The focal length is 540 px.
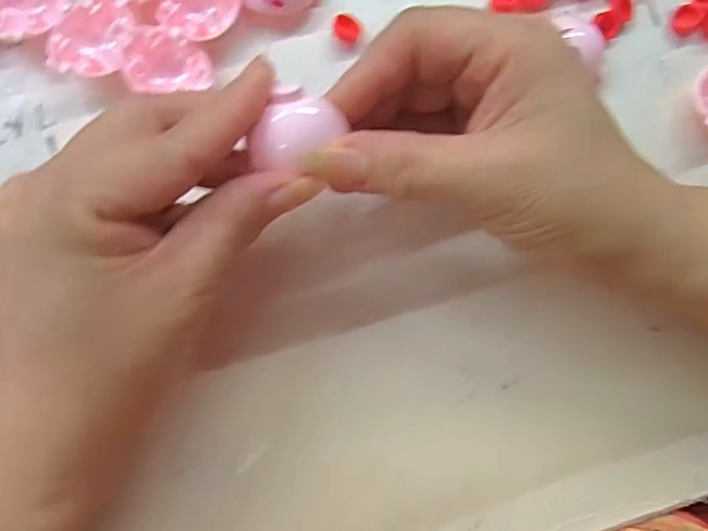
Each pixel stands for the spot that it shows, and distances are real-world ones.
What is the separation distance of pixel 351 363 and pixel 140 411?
8.9cm

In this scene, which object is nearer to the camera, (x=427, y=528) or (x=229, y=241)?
(x=229, y=241)

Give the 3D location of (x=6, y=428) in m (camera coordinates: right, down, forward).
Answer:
(-0.096, 0.045, 0.154)

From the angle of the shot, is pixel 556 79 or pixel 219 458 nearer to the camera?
pixel 556 79

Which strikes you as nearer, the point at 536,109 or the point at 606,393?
the point at 536,109

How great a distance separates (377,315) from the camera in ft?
0.74

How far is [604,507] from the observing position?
228 mm

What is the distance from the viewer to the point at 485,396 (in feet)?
0.74

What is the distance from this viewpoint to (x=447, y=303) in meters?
0.23

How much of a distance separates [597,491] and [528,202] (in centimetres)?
14.4

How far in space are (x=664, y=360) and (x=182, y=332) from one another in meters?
0.18

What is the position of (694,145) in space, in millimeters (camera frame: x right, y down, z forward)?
(155, -55, 239)

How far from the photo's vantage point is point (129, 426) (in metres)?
0.16

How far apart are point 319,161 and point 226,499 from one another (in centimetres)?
14.1

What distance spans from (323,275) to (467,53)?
0.10 m

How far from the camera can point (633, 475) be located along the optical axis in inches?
8.94

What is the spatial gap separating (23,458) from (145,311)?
2.10 inches

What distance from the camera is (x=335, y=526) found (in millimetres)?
224

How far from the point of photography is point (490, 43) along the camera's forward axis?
15.8 centimetres

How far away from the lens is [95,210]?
14.0 cm

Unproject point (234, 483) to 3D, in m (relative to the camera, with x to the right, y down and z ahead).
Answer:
(-0.048, 0.087, 0.220)
